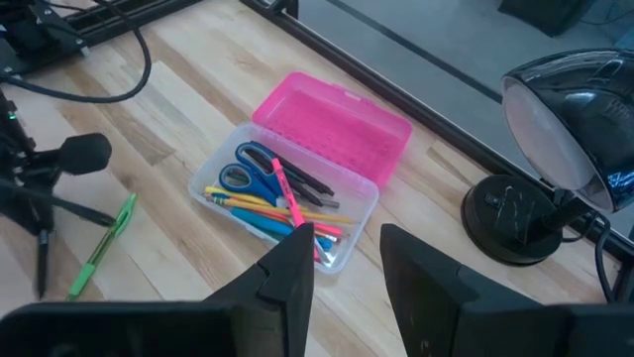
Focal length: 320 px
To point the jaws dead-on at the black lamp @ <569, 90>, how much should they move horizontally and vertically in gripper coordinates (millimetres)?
Right 157 mm, up 37 mm

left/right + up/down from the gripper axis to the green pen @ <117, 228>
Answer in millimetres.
Left 258 mm, down 138 mm

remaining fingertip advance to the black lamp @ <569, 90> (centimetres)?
Approximately 12.4 cm

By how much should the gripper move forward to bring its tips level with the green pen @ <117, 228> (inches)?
Approximately 9.9 in

